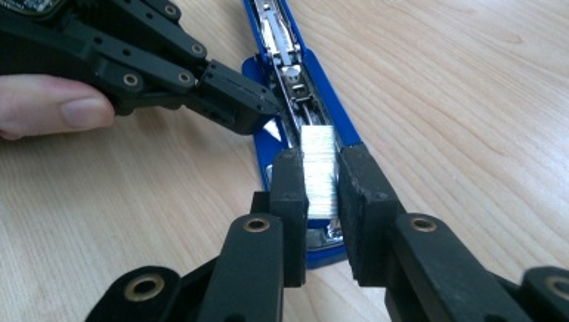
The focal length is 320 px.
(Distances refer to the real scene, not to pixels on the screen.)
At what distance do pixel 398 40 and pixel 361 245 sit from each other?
0.193 m

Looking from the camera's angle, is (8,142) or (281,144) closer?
(281,144)

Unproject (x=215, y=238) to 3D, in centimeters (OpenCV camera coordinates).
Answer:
(-3.4, 3.8, 15.7)

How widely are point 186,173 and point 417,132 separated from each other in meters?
0.133

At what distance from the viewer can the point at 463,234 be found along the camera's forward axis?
6.02 inches

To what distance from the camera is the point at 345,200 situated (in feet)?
0.283

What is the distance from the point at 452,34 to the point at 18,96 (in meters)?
0.252

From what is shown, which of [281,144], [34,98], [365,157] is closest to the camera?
[365,157]

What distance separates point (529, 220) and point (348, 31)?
164 millimetres

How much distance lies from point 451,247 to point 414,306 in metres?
0.014

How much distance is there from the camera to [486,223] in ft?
0.508

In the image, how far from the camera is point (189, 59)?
0.148 m

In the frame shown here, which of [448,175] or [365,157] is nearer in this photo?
[365,157]

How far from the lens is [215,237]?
0.517 ft

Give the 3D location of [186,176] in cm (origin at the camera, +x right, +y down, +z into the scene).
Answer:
(-5.3, 0.8, 17.5)

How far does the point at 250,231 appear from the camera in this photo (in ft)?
0.222

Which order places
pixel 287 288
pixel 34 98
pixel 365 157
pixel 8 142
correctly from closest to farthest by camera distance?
1. pixel 365 157
2. pixel 34 98
3. pixel 287 288
4. pixel 8 142

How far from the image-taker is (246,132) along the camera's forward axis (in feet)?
0.542

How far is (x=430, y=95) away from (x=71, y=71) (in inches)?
7.35

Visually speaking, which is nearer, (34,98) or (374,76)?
(34,98)

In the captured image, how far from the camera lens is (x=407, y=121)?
18.8 centimetres

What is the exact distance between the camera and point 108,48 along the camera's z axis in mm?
124

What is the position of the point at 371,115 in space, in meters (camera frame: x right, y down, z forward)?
(0.052, -0.027, 0.191)
